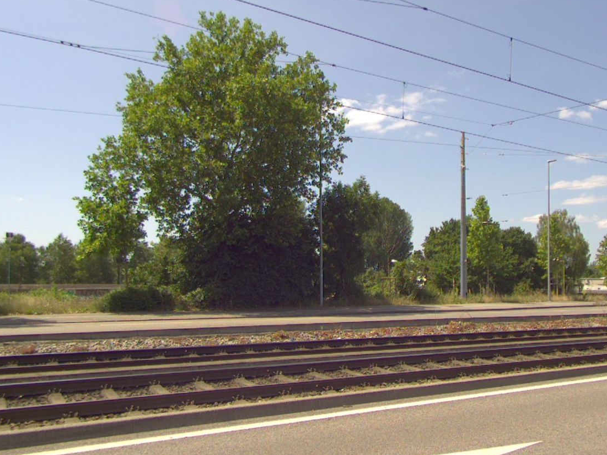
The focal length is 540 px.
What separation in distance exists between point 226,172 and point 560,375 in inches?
804

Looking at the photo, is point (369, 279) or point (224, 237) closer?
point (224, 237)

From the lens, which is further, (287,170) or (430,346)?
(287,170)

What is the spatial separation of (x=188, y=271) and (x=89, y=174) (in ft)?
24.3

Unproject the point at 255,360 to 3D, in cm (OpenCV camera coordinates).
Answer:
(-84, 222, 932)

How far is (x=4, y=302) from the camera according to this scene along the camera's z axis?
22.3m

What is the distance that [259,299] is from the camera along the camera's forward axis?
2906 centimetres

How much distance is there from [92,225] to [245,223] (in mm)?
7797

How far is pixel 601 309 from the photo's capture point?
22.4 m

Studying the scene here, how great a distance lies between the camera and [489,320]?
17.6 metres

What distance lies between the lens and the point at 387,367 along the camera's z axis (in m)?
9.34

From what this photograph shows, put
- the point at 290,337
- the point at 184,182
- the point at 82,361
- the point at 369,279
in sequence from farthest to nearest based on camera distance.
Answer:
1. the point at 369,279
2. the point at 184,182
3. the point at 290,337
4. the point at 82,361

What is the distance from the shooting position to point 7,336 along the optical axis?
35.3ft

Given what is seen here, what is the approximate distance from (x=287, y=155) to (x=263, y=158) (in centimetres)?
139

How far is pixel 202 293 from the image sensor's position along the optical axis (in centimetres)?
2720

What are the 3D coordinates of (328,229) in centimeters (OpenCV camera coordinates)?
(158, 17, 3483)

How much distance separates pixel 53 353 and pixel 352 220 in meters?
24.5

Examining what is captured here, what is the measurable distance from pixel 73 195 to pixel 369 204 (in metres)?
16.8

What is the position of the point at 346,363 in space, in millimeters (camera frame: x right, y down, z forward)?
(767, 2349, 9607)

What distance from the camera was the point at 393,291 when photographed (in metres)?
35.1

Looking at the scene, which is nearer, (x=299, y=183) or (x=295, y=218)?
(x=295, y=218)

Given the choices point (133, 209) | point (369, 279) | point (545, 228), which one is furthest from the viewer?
point (545, 228)

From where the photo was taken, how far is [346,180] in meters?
34.1
